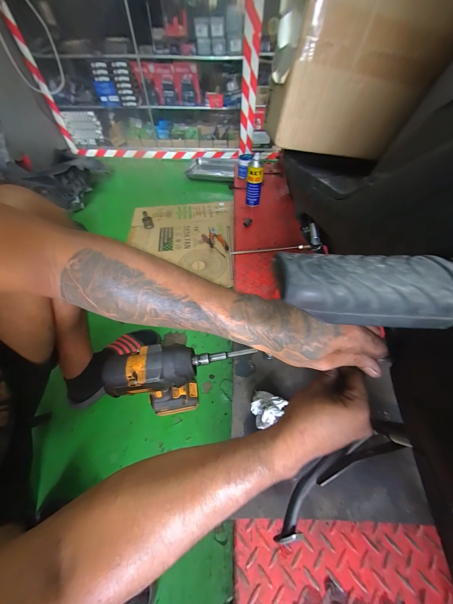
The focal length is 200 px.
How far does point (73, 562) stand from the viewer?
16.9cm

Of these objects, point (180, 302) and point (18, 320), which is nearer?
point (180, 302)

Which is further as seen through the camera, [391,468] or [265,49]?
[265,49]

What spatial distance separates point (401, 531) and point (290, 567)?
7.20 inches

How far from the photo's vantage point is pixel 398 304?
0.272ft

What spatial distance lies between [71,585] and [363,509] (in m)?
0.395

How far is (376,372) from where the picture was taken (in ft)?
0.670

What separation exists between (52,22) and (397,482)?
2766 millimetres

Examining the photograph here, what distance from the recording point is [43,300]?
0.353m

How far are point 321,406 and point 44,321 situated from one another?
0.461 metres

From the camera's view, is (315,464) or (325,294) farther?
(315,464)

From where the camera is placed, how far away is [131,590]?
171 mm

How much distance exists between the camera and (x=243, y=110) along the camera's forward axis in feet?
4.537

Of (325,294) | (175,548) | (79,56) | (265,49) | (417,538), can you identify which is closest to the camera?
(325,294)

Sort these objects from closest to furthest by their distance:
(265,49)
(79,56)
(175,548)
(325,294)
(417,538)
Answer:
(325,294)
(175,548)
(417,538)
(265,49)
(79,56)

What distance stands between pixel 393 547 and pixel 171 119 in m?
2.259

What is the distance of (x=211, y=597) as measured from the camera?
36.5cm

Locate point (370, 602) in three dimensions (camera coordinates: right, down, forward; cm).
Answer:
(19.5, 40.8, 27.8)

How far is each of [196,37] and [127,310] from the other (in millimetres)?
1804

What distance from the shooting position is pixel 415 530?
0.319 m

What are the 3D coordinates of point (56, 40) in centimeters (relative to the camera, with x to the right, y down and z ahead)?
(-117.8, -181.2, 142.2)

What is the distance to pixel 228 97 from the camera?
54.64 inches

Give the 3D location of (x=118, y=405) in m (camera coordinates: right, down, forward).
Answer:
(-0.296, 0.283, 0.562)
